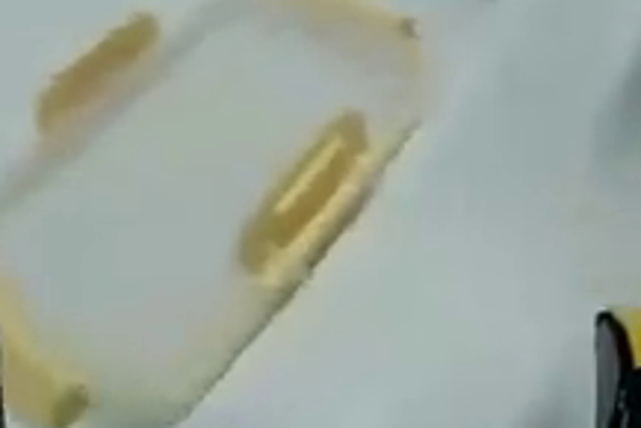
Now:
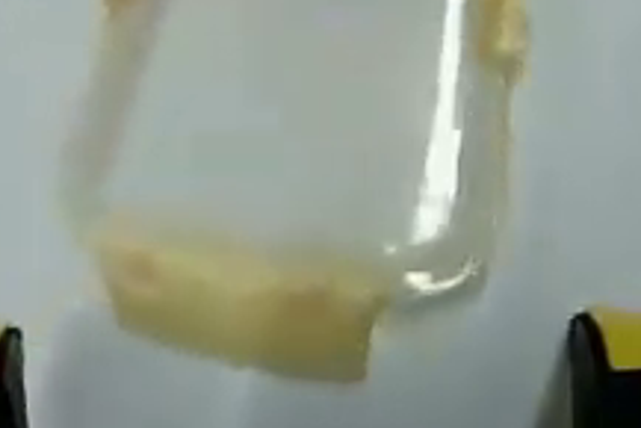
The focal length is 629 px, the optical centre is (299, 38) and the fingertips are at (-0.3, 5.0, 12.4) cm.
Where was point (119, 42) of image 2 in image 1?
[37, 158]
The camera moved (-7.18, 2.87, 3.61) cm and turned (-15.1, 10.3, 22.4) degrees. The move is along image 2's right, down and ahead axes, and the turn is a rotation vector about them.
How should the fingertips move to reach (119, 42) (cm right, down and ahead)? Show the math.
In image 1: (37, 158)
Lens distortion: too large to triangulate
Depth ≈ 17.9 cm
Right of the camera ≈ -5.3 cm
Down from the camera ≈ 0.1 cm
From the fingertips = (right, down, depth) − fingertips = (-5.3, 0.1, 17.9) − (-0.3, 5.0, 12.4) = (-5.0, -4.9, 5.5) cm
If I closed now, would that point be between the fingertips? no
